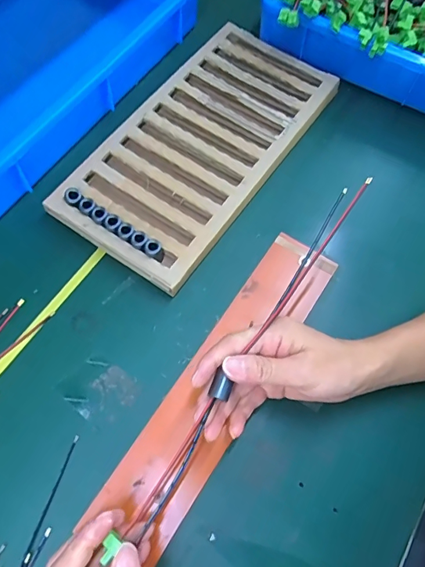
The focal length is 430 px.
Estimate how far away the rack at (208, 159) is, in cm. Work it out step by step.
Endpoints: (274, 47), (107, 253)
Real span ≈ 31.8 cm
Span in pixels = √((274 − 107)² + (253 − 47)²) = 265 px
Depth = focal length × real span ÷ span in pixels = 430 × 31.8 ÷ 265 = 51.6 cm
